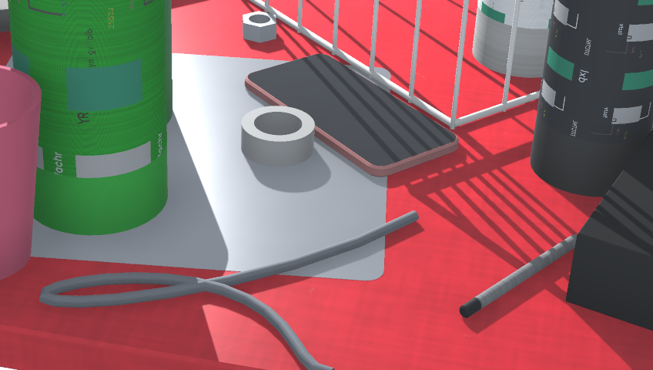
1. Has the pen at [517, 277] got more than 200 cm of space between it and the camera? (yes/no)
No
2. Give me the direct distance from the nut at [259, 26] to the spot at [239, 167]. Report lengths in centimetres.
Somewhere around 18.9 cm.
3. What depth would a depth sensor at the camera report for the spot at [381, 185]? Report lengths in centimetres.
Looks like 85.9 cm.
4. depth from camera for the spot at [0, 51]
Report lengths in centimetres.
That's 99.6 cm.
